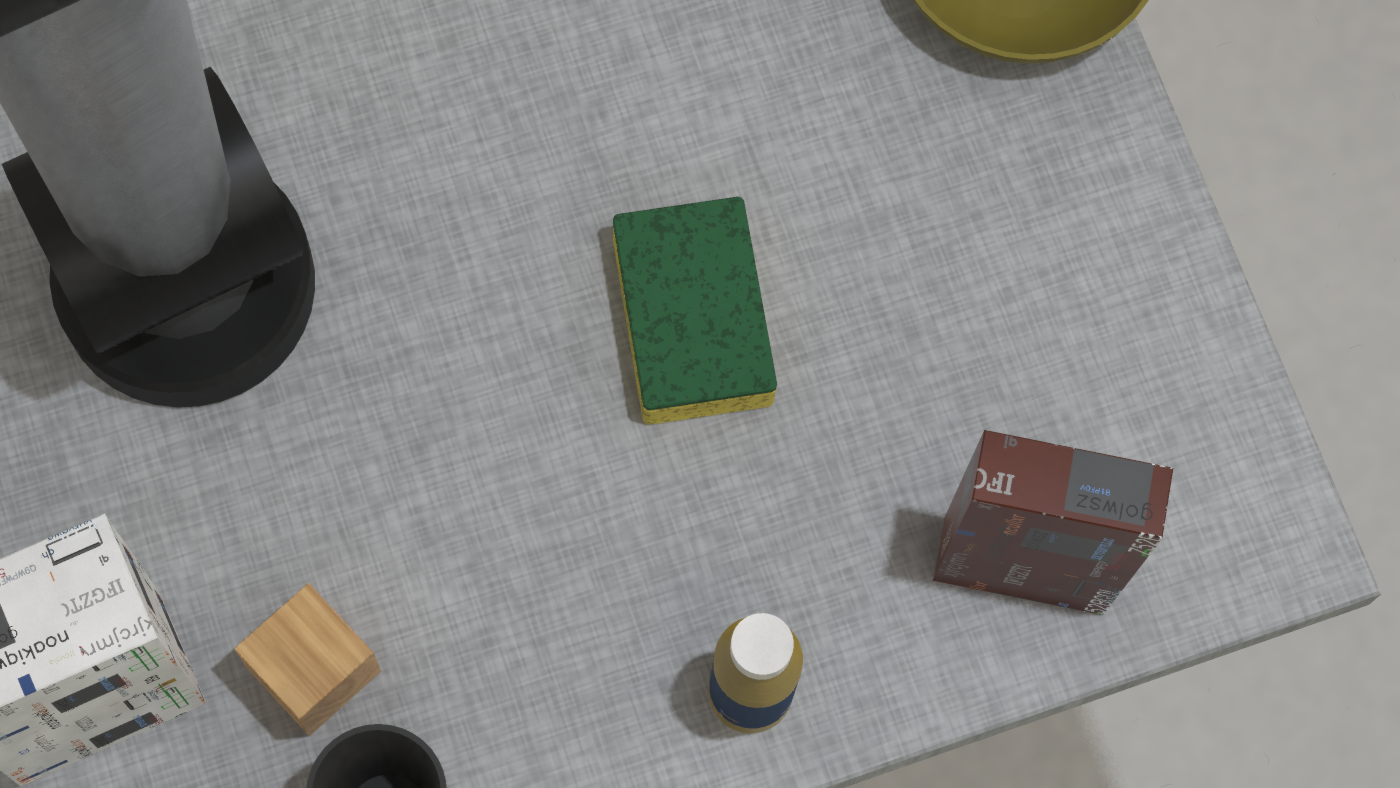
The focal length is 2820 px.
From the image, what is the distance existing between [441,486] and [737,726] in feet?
0.67

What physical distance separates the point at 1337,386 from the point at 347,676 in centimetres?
123.7

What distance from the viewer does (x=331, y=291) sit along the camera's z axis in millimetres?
1529

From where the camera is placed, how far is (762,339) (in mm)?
1492

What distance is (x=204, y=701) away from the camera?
1455mm

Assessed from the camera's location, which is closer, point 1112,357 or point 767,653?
point 767,653

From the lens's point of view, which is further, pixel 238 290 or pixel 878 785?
pixel 878 785

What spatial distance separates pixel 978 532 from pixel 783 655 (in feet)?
0.38

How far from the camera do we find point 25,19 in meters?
0.85

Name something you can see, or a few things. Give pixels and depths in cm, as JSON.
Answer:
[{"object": "box", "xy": [1051, 522], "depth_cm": 133.9}, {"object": "sponge", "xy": [694, 310], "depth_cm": 149.6}]

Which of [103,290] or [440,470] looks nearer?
[103,290]

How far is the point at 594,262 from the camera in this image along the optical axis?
1.54m

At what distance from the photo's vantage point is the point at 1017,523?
135.2cm

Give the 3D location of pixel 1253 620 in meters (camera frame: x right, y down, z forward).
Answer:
(0.292, 0.120, 1.491)

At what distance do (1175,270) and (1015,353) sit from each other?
0.10 metres

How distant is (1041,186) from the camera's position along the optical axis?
1558 millimetres

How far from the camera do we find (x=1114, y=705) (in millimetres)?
2327

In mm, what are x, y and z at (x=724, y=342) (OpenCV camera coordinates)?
(13, -27, 1491)
